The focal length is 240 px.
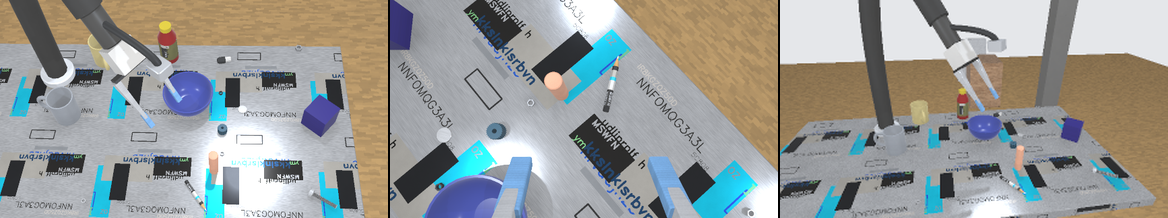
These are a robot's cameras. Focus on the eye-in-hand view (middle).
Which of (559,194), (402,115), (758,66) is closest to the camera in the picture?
(559,194)

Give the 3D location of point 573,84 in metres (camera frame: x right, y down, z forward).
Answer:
(-0.015, -0.035, 0.360)

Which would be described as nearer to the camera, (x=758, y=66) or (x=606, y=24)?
(x=606, y=24)

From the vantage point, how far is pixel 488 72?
0.367 meters

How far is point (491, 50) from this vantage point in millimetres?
371

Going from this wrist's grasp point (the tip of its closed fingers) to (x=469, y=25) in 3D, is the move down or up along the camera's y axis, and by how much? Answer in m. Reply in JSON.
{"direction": "up", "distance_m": 0.158}

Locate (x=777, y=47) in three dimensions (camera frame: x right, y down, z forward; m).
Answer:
(1.022, -0.326, 1.292)

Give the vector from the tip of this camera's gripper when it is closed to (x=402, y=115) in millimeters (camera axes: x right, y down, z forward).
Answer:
(-273, -21, 227)

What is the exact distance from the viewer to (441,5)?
384mm

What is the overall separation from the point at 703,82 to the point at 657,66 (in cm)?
105.9

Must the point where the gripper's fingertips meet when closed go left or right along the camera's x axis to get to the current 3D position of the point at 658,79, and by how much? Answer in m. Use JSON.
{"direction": "right", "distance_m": 0.106}

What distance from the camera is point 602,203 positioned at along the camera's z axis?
337 mm

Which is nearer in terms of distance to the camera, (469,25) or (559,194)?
(559,194)

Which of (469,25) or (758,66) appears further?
(758,66)

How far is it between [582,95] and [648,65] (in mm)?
108

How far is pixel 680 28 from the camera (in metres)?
1.324

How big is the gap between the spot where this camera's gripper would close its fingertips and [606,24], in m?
0.284

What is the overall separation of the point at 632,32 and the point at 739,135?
21.2 cm

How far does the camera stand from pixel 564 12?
0.375 m

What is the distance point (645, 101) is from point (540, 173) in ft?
0.599

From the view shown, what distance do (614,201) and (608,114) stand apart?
0.121 meters

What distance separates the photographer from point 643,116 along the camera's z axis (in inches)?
13.80

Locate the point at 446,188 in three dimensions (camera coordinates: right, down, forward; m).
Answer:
(-0.165, 0.095, 0.293)

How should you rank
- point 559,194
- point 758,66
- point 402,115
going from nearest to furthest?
point 559,194, point 402,115, point 758,66

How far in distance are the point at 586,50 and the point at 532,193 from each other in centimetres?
22.0

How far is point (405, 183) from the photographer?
1.146 feet

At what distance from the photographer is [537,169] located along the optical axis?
0.346 metres
